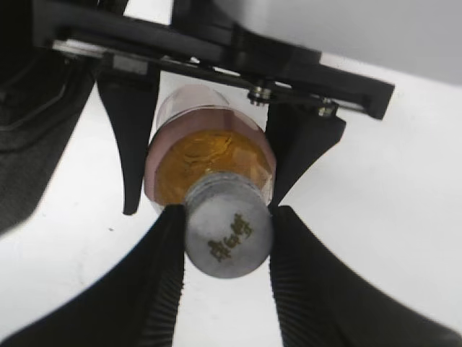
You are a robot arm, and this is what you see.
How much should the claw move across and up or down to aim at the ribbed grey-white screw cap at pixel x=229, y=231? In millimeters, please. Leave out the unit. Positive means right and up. (0, 8)
